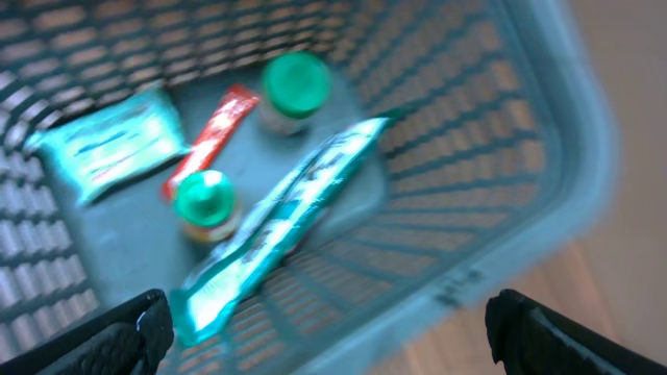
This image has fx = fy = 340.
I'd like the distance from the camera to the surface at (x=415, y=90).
Roughly 35.1 cm from the viewpoint.
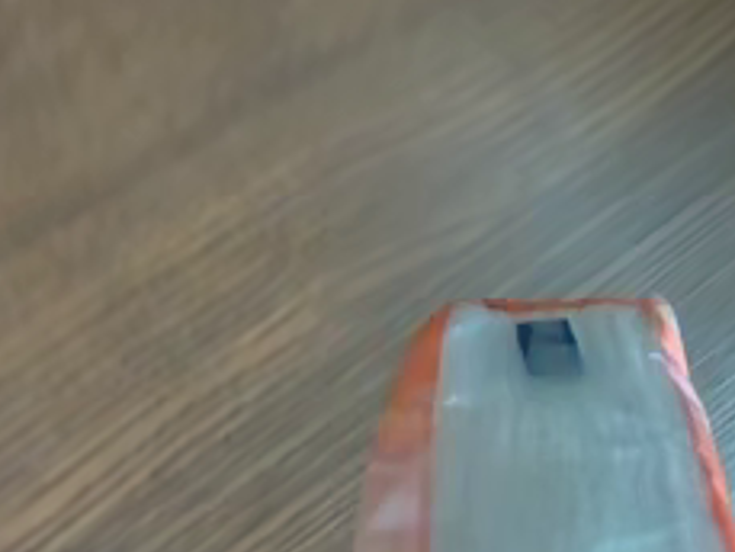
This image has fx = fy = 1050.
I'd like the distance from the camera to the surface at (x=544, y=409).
Roughly 8.3 cm from the viewpoint.
